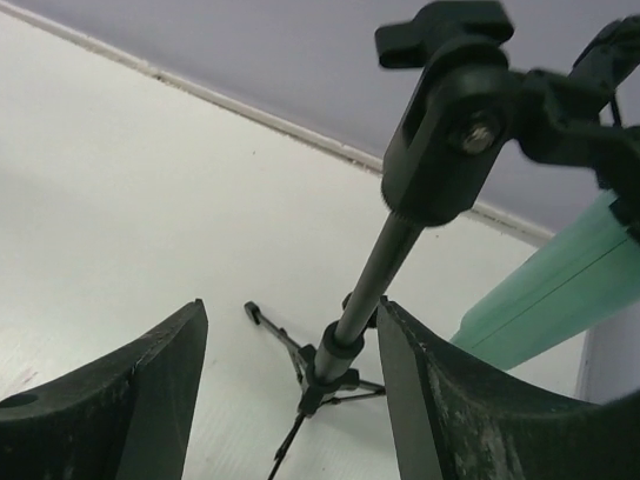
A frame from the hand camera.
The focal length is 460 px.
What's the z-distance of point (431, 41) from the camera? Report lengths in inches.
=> 3.6 in
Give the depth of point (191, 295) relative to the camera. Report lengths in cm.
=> 38.9 cm
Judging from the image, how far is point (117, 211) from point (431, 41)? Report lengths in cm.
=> 39.0 cm
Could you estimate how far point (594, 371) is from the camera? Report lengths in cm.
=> 40.1 cm
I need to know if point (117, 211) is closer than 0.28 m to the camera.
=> no
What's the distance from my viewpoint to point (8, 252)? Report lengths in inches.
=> 15.3 in
